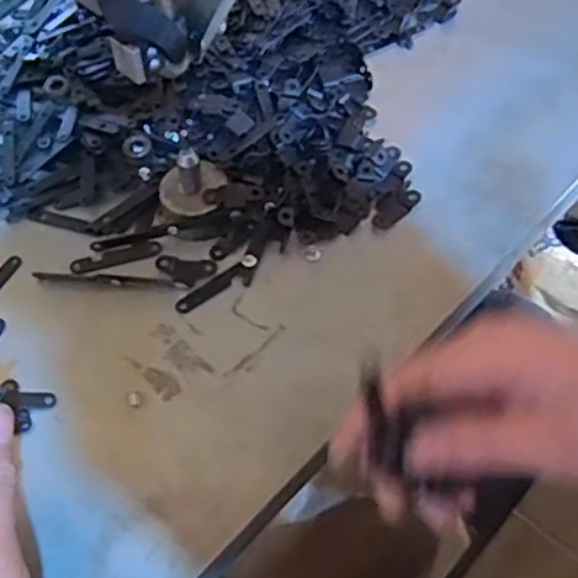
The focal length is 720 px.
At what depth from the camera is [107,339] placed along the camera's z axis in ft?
1.24

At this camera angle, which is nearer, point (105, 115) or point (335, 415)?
point (335, 415)

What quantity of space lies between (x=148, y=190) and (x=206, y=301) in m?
0.09

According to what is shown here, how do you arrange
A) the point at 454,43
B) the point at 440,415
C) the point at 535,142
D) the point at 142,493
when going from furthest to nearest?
the point at 454,43 → the point at 535,142 → the point at 142,493 → the point at 440,415

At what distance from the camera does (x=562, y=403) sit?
279 millimetres

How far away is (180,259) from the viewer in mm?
404

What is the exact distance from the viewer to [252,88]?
45.2 cm

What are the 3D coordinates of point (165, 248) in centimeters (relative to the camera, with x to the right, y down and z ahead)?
(-7.2, -2.3, 40.7)

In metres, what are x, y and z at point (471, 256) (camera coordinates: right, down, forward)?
(0.097, -0.018, 0.406)

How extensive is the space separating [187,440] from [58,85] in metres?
0.26

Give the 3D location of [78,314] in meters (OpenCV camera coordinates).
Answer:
(-0.116, 0.014, 0.386)

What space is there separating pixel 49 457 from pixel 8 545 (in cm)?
9.3

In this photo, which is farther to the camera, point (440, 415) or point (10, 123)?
point (10, 123)

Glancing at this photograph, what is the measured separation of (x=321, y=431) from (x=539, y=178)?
20.1cm

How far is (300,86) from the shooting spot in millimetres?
456

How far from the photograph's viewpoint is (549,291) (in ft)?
3.46

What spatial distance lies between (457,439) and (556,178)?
0.21 meters

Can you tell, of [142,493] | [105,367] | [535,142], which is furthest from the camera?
[535,142]

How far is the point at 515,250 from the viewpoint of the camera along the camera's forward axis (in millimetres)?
406

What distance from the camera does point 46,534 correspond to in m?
0.33

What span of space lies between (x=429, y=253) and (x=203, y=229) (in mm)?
127

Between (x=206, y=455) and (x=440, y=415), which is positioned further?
(x=206, y=455)

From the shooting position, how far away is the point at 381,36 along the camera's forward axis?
492 millimetres
